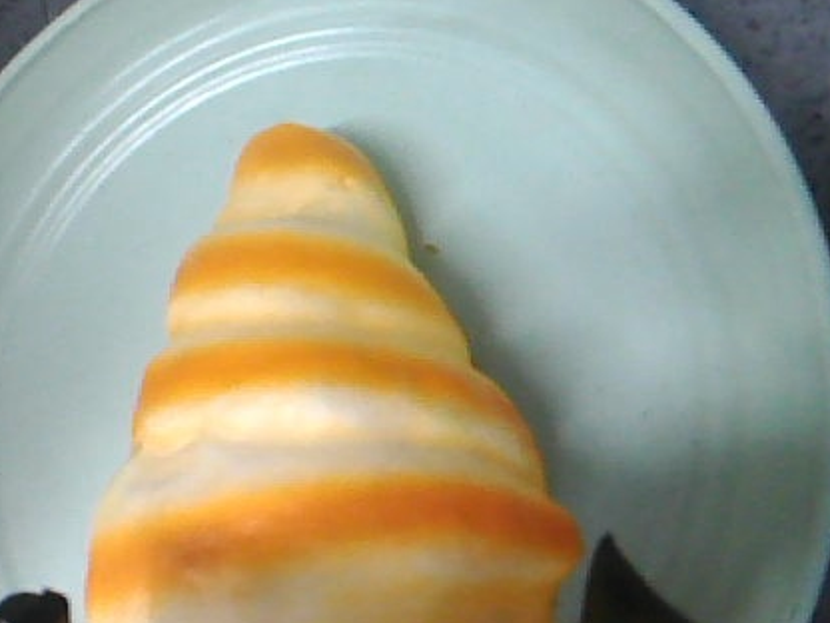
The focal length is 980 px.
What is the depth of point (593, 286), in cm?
18.5
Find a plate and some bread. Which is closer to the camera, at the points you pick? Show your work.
Plate: at (599, 186), depth ~ 18.4 cm
Bread: at (334, 542), depth ~ 13.6 cm
Depths: 13.6 < 18.4
Closer to the camera: bread
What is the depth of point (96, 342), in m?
0.228
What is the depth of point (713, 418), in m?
0.167
